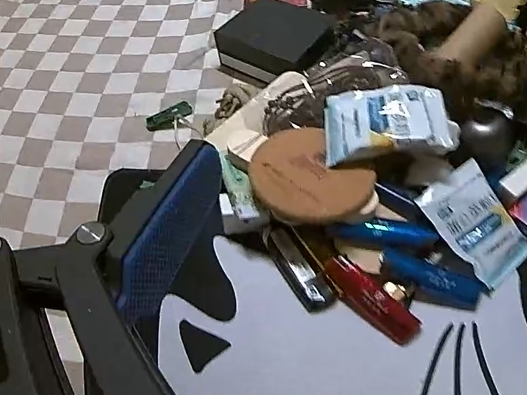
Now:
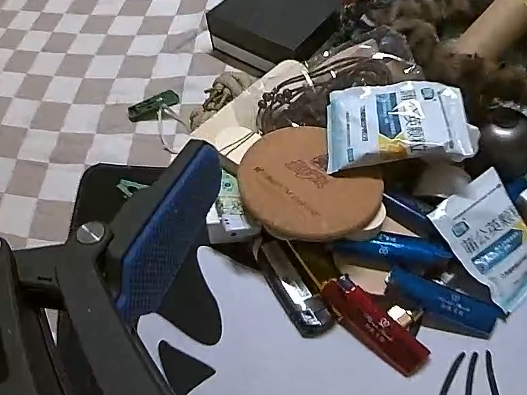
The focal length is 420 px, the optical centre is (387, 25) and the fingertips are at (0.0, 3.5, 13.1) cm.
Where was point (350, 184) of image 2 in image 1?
[347, 175]
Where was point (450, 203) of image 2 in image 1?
[435, 190]
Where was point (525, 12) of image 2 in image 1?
[501, 20]
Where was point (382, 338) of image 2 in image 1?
[378, 310]
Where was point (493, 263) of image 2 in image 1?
[476, 243]
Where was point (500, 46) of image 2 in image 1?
[478, 52]
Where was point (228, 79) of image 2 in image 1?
[236, 90]
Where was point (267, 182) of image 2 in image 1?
[275, 175]
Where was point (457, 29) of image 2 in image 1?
[439, 39]
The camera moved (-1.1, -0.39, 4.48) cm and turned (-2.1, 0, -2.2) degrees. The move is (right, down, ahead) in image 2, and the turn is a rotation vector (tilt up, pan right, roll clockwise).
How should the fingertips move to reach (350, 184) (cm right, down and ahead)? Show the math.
Match in image 1: (347, 175)
Lens distortion: small
Corrected for the turn = (347, 175) rotated by (2.1, 0, 2.2) degrees = (342, 156)
Shift in y = 156 - 184 = -28 px
Pixels from centre = 156 - 25 = 131 px
Depth = (focal length × move down - pixels from centre × move ahead) / shift = (420 × (-0.39) - 131 × 4.48) / (-28) = (-163.8 - 586.88) / (-28) = -750.68 / (-28) = 26.8 cm
Right of the camera ≈ -2.5 cm
Down from the camera ≈ 10.8 cm
Offset = (right, down, depth) - fingertips = (-2.5, 10.8, 26.8) - (0.0, 3.5, 13.1) = (-2.5, 7.3, 13.7) cm
Between the fingers? no
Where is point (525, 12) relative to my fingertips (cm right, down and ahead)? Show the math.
Match in image 1: (501, 20)
Lens distortion: too large to triangulate
Estimated depth ≈ 36.2 cm
Right of the camera ≈ 12.4 cm
Down from the camera ≈ -1.1 cm
Offset = (right, down, depth) - fingertips = (12.4, -1.1, 36.2) - (0.0, 3.5, 13.1) = (12.4, -4.6, 23.1) cm
Between the fingers? no
